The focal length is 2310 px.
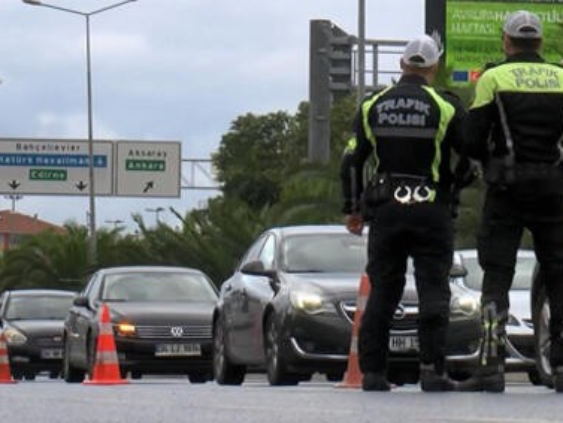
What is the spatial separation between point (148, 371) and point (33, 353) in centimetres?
736

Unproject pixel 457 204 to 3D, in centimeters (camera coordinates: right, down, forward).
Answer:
(97, -4, 1276)

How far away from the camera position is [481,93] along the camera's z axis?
39.3ft

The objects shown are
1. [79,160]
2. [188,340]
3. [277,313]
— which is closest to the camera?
[277,313]

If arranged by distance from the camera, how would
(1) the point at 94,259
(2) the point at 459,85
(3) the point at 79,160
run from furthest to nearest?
(3) the point at 79,160
(1) the point at 94,259
(2) the point at 459,85

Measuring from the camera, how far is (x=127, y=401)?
10150 mm

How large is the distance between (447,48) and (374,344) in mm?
51300

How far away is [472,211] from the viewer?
39728mm

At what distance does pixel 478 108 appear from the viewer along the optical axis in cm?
1193

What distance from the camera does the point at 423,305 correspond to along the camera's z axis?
1251 centimetres

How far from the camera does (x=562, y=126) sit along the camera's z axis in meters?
11.9

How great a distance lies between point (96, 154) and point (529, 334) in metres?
57.6

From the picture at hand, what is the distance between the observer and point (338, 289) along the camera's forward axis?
57.7 feet

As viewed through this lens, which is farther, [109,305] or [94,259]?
[94,259]

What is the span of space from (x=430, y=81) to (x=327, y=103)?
37916 mm

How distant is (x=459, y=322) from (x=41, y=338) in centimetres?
1446

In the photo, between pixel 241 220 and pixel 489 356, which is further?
pixel 241 220

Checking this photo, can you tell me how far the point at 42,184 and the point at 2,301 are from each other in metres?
46.0

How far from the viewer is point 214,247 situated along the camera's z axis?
51665 millimetres

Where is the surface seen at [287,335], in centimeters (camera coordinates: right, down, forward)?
(5, 94, 1750)

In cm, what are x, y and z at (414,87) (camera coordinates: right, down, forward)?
(71, -66, 1230)

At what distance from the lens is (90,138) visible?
2558 inches

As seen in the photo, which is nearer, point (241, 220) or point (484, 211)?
point (484, 211)
